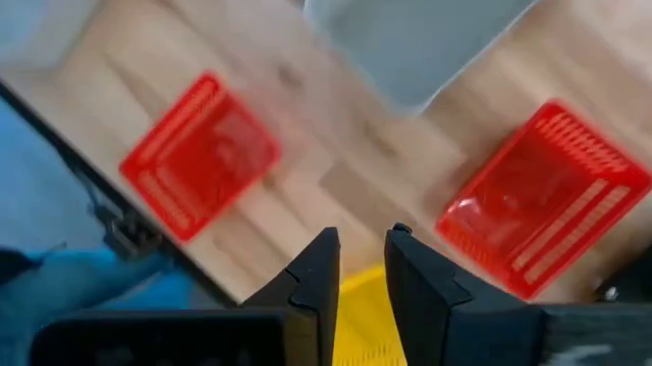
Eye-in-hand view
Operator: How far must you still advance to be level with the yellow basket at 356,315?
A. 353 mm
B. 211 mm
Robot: B. 211 mm
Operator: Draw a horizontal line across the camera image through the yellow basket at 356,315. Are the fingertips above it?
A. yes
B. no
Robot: A. yes
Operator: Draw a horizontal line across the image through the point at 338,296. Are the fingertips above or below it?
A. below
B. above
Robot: B. above
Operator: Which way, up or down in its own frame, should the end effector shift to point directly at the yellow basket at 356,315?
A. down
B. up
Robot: A. down
